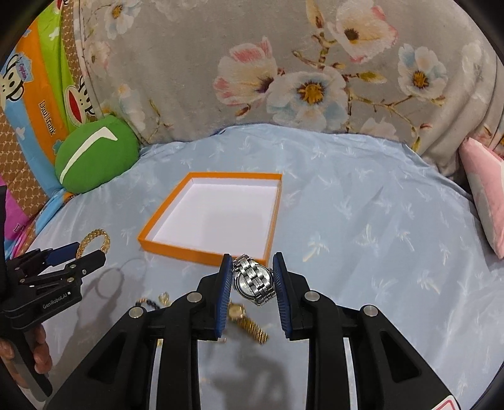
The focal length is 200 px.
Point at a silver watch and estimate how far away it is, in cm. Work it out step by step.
Pixel: (253, 280)
Opposite edges: (242, 296), (262, 264)
Size in the image = √((262 − 242)² + (296 − 264)²) = 38 px
Physical size ≈ 2.5 cm
Depth = focal length × physical size ÷ size in the image = 200 × 2.5 ÷ 38 = 13.2 cm
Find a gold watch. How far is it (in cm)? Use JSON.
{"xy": [248, 321], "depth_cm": 19.2}
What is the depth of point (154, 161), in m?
0.51
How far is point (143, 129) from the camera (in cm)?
57.3
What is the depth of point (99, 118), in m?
0.54
